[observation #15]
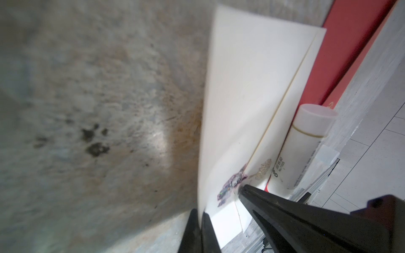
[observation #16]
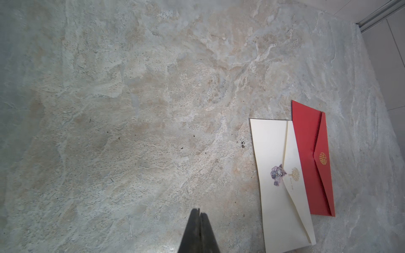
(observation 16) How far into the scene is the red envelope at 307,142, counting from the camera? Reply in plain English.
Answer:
Approximately 312 millimeters.
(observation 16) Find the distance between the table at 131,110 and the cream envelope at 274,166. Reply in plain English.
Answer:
Approximately 268 millimeters.
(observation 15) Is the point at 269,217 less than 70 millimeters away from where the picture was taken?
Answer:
No.
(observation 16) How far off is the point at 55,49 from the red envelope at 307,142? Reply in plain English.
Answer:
471 millimeters
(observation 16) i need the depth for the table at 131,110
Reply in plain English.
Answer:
Roughly 210 millimeters.
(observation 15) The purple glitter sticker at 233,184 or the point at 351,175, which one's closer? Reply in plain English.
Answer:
The purple glitter sticker at 233,184 is in front.
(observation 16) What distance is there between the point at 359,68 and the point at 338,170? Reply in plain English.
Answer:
364 millimeters or so.
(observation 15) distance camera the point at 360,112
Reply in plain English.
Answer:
327 millimeters, roughly.
